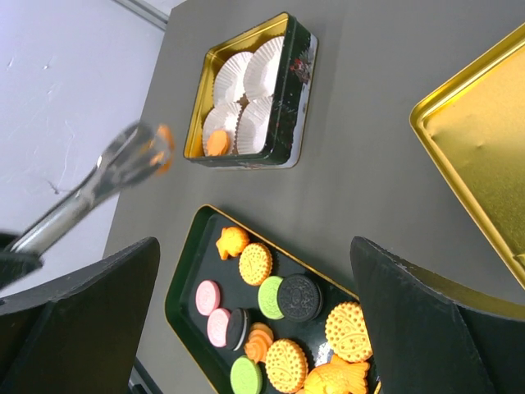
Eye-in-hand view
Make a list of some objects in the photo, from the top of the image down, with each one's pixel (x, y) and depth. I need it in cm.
- gold metal tray: [252, 39], 42.3 cm
- white paper cupcake liner: [262, 71], 41.0 cm
- white paper cupcake liner: [228, 88], 46.4 cm
- white paper cupcake liner: [225, 117], 46.1 cm
- gold metal tray: [472, 126], 24.6 cm
- white paper cupcake liner: [252, 131], 41.2 cm
- rectangular metal tin: [282, 148], 35.6 cm
- orange fish-shaped cracker: [233, 240], 39.5 cm
- dark green baking tray: [199, 261], 46.7 cm
- round yellow cracker: [255, 264], 36.8 cm
- pink round cookie: [207, 297], 42.1 cm
- black sandwich cookie: [299, 298], 30.8 cm
- green round cookie: [268, 305], 34.3 cm
- pink round cookie: [216, 325], 39.7 cm
- black sandwich cookie: [239, 325], 35.0 cm
- round yellow cracker: [345, 329], 27.3 cm
- round yellow cracker: [286, 364], 30.8 cm
- green round cookie: [246, 377], 34.3 cm

